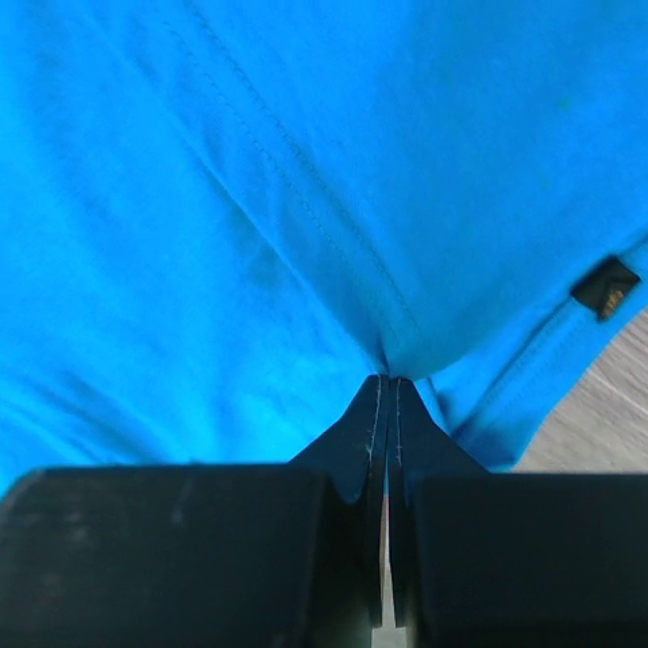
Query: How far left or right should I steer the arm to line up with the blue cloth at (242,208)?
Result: 0.040 meters to the left
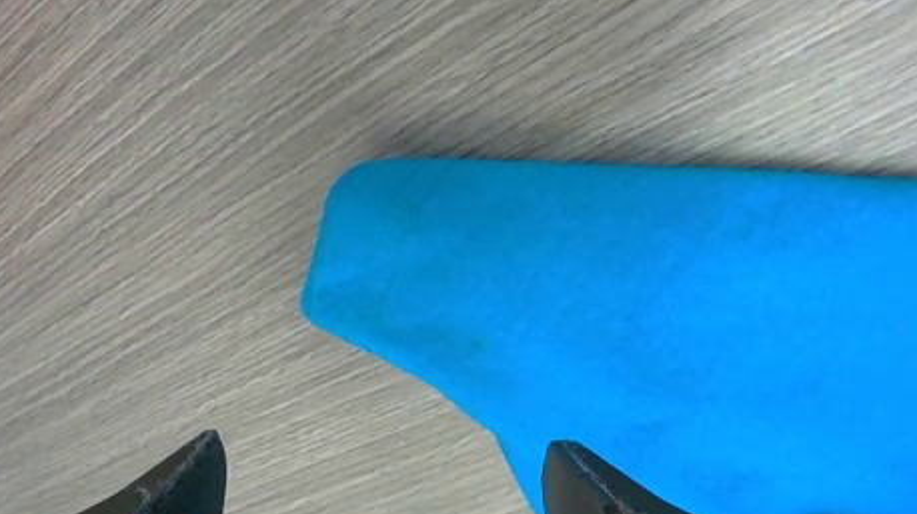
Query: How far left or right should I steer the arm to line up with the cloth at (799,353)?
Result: 0.105 meters to the right
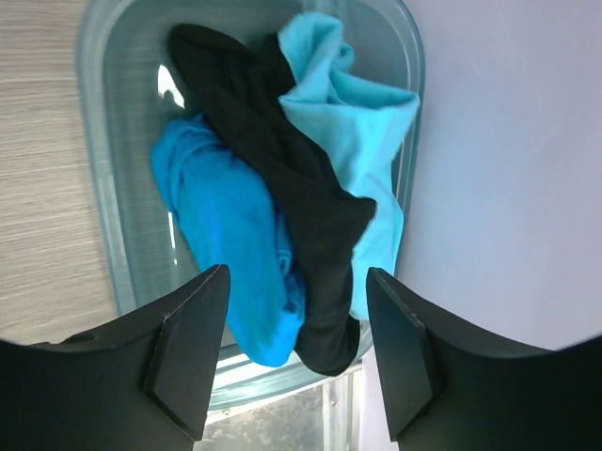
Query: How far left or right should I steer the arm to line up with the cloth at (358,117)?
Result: 0.039 meters to the right
